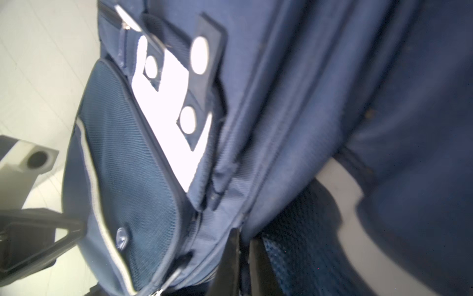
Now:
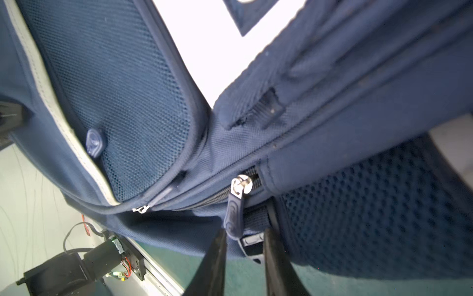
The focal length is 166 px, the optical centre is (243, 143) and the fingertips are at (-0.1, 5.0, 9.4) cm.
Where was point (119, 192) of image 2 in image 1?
[136, 280]
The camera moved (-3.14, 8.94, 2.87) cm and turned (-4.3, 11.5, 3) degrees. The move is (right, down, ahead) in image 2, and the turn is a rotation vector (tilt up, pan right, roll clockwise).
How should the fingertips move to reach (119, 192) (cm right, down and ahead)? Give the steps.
In image 1: (136, 280)
Lens distortion: small
Without the rotation = (136, 280) rotated by (4.3, -11.5, -3) degrees = (99, 286)
Disparity in y = 286 - 192 = 94 px
Pixels from centre = 286 - 143 = 143 px
Depth = (focal length * move down - pixels from centre * move ahead) / disparity = (166 * 8.94 - 143 * 2.87) / 94 = (1484.04 - 410.41) / 94 = 1073.63 / 94 = 11.4 cm
Right of the camera: about -8.6 cm
Down from the camera: about 3.2 cm
From the fingertips = (right, down, depth) - fingertips = (-8.6, 3.2, 11.4) - (-0.1, 5.0, 9.4) = (-8.5, -1.8, 2.0) cm
Between the fingers? no
